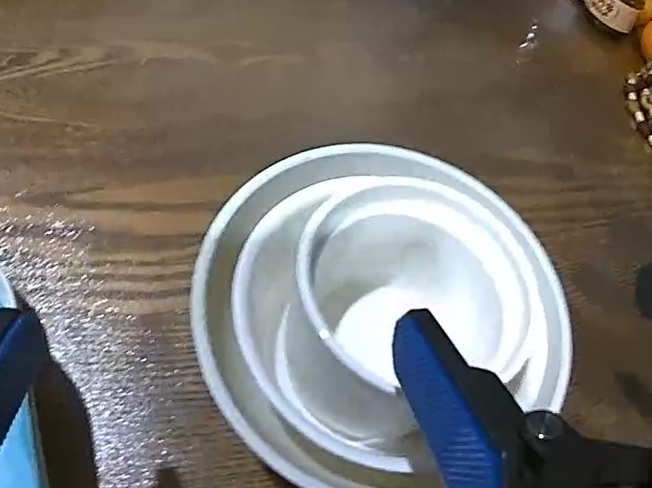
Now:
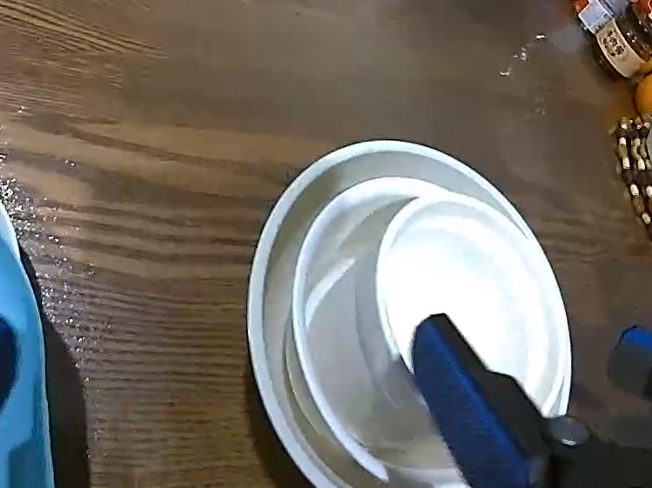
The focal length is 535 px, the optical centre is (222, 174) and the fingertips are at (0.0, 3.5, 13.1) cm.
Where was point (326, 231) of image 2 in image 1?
[265, 238]
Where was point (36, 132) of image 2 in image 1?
[34, 208]
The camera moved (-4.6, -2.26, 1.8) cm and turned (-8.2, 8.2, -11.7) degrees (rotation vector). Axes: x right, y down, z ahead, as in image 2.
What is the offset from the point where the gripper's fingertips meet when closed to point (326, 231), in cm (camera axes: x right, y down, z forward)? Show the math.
Same point in image 1: (265, 238)
Lens distortion: small
Corrected for the turn = (265, 238) rotated by (8.2, -8.2, 11.7) degrees = (183, 161)
Disparity in x = 183 - 326 = -143 px
Pixels from centre = 183 - 222 = -39 px
Depth = (focal length · move right - pixels from centre · move ahead) / disparity = (535 · (-4.6) - (-39) · 1.8) / (-143) = (-2461 - (-70.2)) / (-143) = -2390.8 / (-143) = 16.7 cm
Right of the camera = (x - centre x) · depth / focal length = (326 - 222) · 16.7 / 535 = 3.2 cm
Down from the camera = (y - centre y) · depth / focal length = (231 - 174) · 16.7 / 535 = 1.8 cm
From the fingertips = (right, down, depth) - fingertips = (3.2, 1.8, 16.7) - (0.0, 3.5, 13.1) = (3.2, -1.7, 3.6) cm
Between the fingers? no
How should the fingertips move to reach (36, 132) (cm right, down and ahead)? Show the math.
Same point in image 1: (34, 208)
Lens distortion: small
Corrected for the turn = (34, 208) rotated by (8.2, -8.2, 11.7) degrees = (-54, 82)
Disparity in x = -54 - 36 = -90 px
Pixels from centre = -54 - 222 = -276 px
Depth = (focal length · move right - pixels from centre · move ahead) / disparity = (535 · (-4.6) - (-276) · 1.8) / (-90) = (-2461 - (-496.8)) / (-90) = -1964.2 / (-90) = 21.8 cm
Right of the camera ≈ -7.9 cm
Down from the camera ≈ -1.8 cm
From the fingertips = (right, down, depth) - fingertips = (-7.9, -1.8, 21.8) - (0.0, 3.5, 13.1) = (-7.9, -5.3, 8.7) cm
Between the fingers? no
